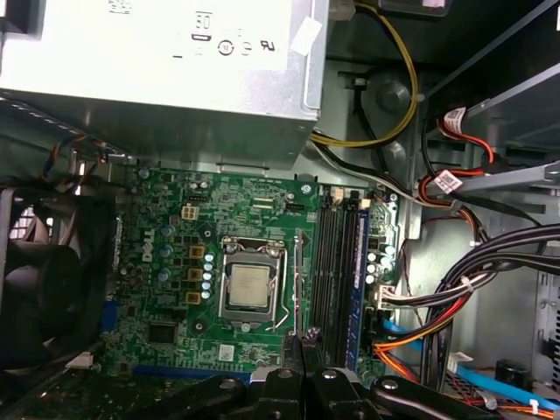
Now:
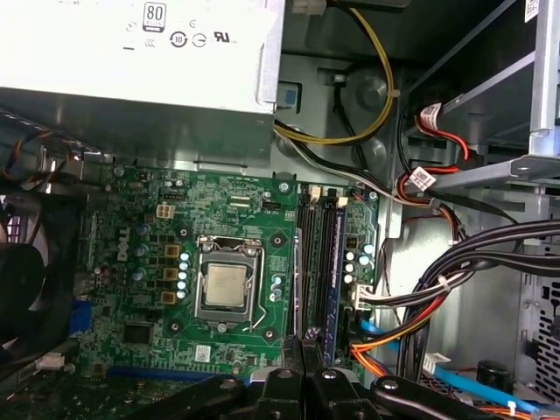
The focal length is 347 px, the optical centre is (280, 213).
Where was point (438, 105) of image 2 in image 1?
[463, 109]
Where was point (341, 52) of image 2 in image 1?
[362, 56]
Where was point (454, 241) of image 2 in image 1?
[476, 242]
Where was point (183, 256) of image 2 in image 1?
[207, 257]
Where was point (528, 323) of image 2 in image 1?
[544, 322]
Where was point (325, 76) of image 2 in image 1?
[345, 79]
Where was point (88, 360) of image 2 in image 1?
[114, 359]
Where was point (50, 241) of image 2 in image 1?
[82, 243]
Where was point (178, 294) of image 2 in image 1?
[203, 294]
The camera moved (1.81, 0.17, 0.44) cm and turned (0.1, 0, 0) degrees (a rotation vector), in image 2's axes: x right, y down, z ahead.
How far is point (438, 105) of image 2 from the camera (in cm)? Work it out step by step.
Match in image 1: (463, 109)
Lens distortion: small
Corrected for the turn = (463, 109) rotated by (-0.1, 0, 0) degrees = (463, 110)
Shift in x = 463 - 438 = 25 px
Pixels from centre = 463 - 280 = 183 px
Depth = (focal length * move right - pixels from centre * move ahead) / shift = (347 * 1.81 - 183 * 0.44) / 25 = (628.07 - 80.52) / 25 = 547.55 / 25 = 21.9 cm
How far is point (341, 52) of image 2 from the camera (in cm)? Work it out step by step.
Match in image 1: (362, 56)
Lens distortion: small
Corrected for the turn = (362, 56) rotated by (-0.1, 0, 0) degrees = (362, 57)
Shift in x = 362 - 341 = 21 px
Pixels from centre = 362 - 280 = 82 px
Depth = (focal length * move right - pixels from centre * move ahead) / shift = (347 * 1.81 - 82 * 0.44) / 21 = (628.07 - 36.08) / 21 = 591.99 / 21 = 28.2 cm
